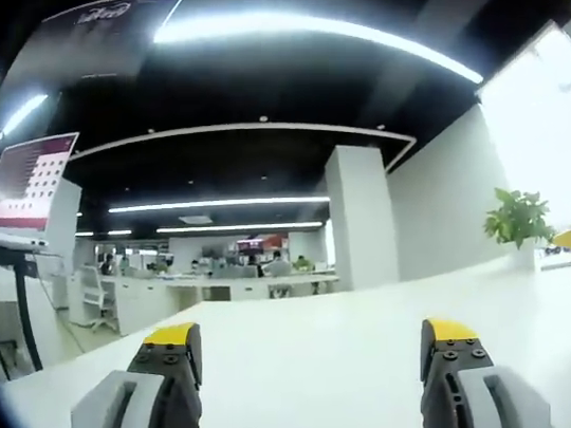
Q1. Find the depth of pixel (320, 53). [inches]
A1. About 59.3 inches.

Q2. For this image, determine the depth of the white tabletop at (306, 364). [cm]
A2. About 26.7 centimeters.

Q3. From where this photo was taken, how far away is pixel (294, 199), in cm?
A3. About 456.8 centimeters.

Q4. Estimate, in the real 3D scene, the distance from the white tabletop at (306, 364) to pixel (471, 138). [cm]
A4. About 265.6 centimeters.

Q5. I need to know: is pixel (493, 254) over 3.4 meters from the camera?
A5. No.

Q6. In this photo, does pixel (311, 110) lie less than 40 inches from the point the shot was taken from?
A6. No.

